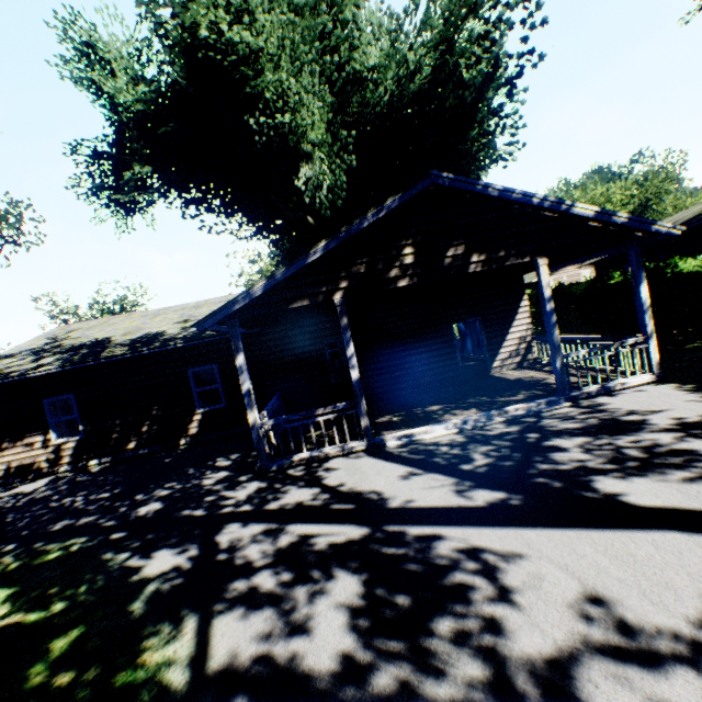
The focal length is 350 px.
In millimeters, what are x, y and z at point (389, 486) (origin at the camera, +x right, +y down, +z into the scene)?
(686, 2385, 6180)

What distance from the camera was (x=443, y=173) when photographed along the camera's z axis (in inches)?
300

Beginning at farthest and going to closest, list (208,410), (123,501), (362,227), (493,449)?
(208,410), (123,501), (362,227), (493,449)

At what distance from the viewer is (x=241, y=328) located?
11.0m

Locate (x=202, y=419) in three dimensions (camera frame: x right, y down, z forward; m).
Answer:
(-5.42, 2.50, 12.80)

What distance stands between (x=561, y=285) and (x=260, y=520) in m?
19.1

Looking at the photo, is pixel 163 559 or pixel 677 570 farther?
pixel 163 559

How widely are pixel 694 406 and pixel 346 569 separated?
7482 millimetres

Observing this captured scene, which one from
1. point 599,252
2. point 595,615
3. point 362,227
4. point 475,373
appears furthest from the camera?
point 475,373

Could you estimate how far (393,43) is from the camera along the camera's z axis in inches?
603

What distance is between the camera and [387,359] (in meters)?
13.3

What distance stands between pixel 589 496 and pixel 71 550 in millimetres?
8481

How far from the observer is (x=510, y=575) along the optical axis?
3.63 m

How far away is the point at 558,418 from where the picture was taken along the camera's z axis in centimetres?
776

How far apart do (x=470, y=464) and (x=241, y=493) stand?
459 centimetres

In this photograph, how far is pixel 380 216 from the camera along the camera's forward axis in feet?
25.0

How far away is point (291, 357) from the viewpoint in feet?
42.7

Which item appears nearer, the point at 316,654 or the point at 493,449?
the point at 316,654

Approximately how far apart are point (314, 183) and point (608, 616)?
1869cm

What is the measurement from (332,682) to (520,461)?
454 centimetres

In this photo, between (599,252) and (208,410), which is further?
(208,410)

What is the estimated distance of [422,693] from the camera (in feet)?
8.73

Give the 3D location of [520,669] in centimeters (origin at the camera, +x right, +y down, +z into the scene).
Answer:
(130, 244, 269)
